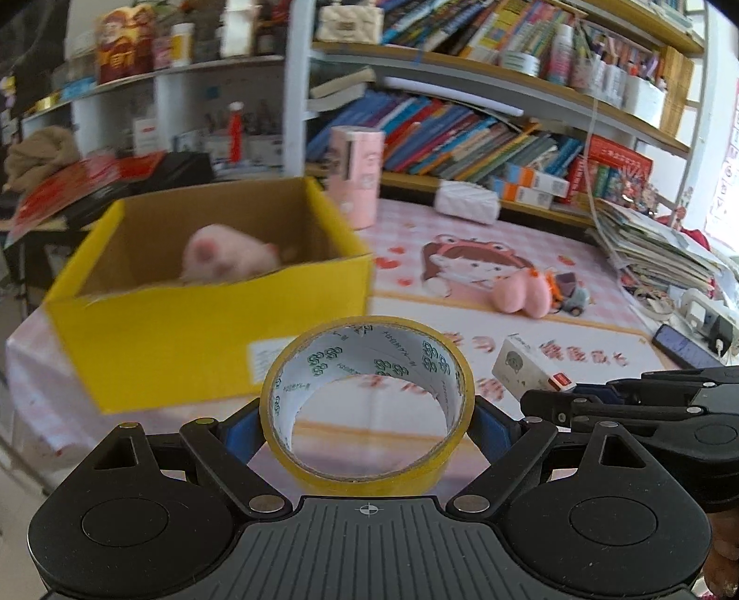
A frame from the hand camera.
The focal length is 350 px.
Question: Point to the bookshelf, then give the depth in metres.
Answer: (462,134), 0.681 m

Question: Could you tell me how far apart the yellow box near (191,340) and the point at (548,106) really are (metres)? Tell me briefly.
Answer: About 0.883 m, straight-line.

Question: Quick one: depth of the point at (405,426) (metres)? Tell me briefly.
Answer: Approximately 0.255 m.

Question: Can you tell how far the point at (238,247) is from the camera (metres)? Answer in a sentence.
Answer: I'd say 0.340 m.

